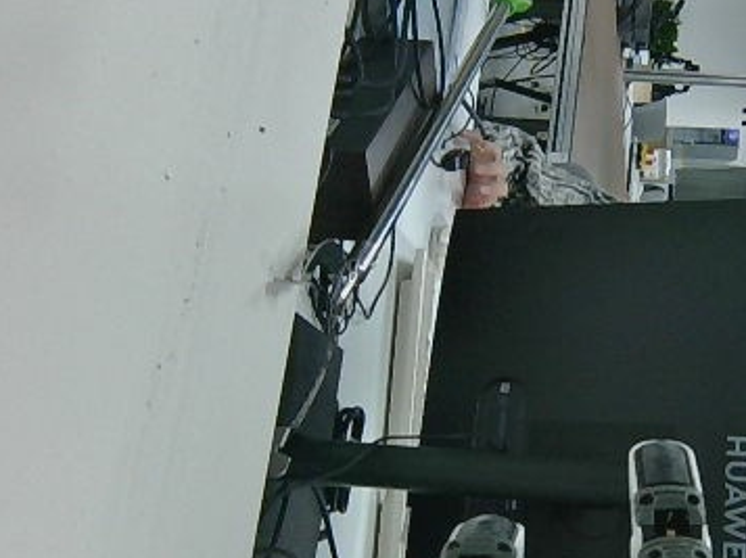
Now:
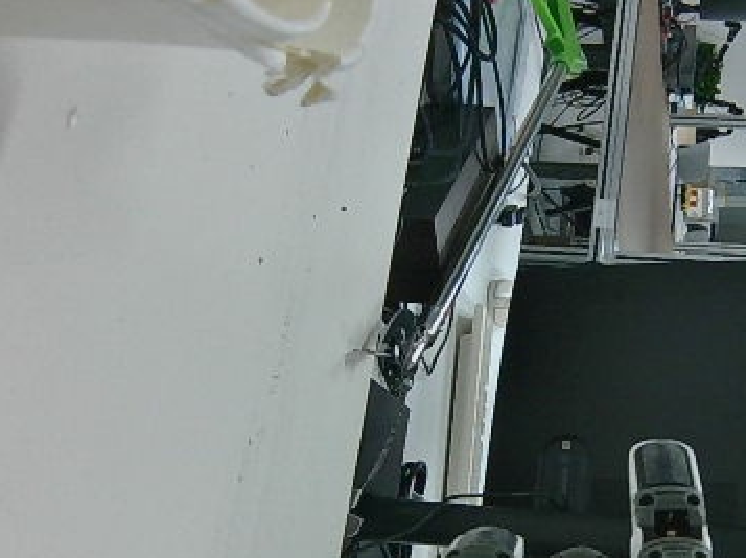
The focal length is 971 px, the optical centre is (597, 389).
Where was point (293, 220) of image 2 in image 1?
[205, 137]
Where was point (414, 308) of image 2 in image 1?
[346, 245]
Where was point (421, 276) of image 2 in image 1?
[352, 210]
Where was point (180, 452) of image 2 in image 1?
[78, 371]
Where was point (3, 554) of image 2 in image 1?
out of view
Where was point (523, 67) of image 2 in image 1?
[465, 4]
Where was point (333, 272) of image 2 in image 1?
[251, 196]
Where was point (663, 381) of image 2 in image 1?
[603, 322]
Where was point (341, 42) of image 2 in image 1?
out of view
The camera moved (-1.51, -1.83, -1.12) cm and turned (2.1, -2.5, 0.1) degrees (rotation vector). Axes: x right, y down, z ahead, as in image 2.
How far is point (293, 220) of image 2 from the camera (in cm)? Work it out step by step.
Match in image 1: (205, 137)
Lens distortion: small
Without the rotation = (205, 137) rotated by (-2.1, 2.5, -0.1) degrees = (256, 179)
Shift in y = 179 − 220 = -41 px
Pixels from centre = 179 − 389 = -210 px
Depth = (focal length × move down − pixels from centre × move ahead) ÷ shift = (971 × (-1.83) − (-210) × (-1.12)) ÷ (-41) = (-1776.93 − 235.2) ÷ (-41) = -2012.13 ÷ (-41) = 49.1 cm
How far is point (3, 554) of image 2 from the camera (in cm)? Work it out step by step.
Match in image 1: out of view, so can't triangulate
Estimated depth ≈ 29.9 cm
